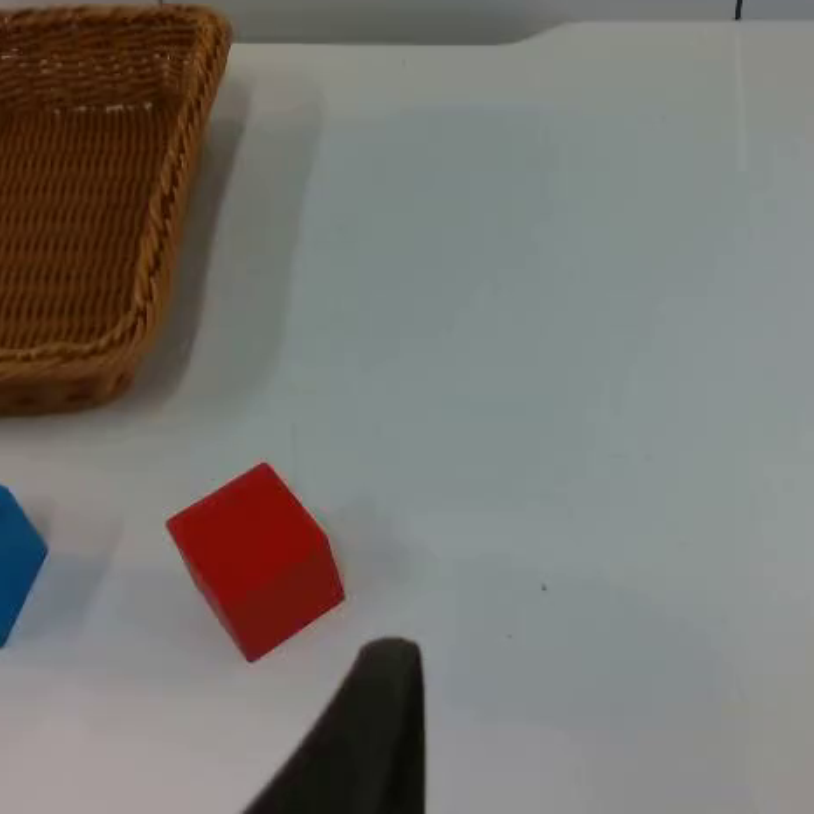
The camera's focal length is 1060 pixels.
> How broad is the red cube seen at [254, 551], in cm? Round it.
5
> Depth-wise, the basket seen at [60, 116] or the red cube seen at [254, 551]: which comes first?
red cube
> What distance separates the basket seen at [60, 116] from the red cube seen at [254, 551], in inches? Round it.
16
